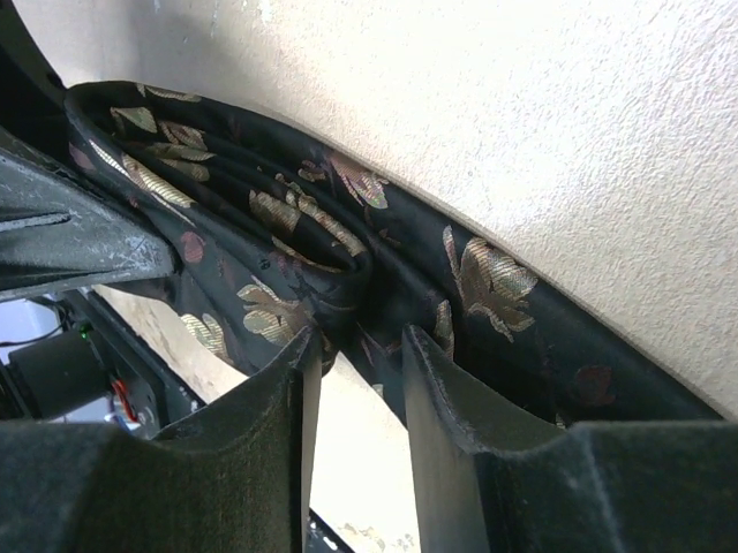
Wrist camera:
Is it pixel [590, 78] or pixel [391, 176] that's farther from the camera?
pixel [391, 176]

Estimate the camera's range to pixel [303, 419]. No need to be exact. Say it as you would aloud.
one hundred four millimetres

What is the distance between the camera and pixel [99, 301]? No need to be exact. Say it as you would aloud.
four hundred nine millimetres

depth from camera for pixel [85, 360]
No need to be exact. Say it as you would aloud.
three hundred ninety-one millimetres

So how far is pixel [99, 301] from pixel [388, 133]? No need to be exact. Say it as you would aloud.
three hundred fifty-nine millimetres

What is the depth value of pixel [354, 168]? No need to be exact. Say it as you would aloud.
one hundred forty-six millimetres

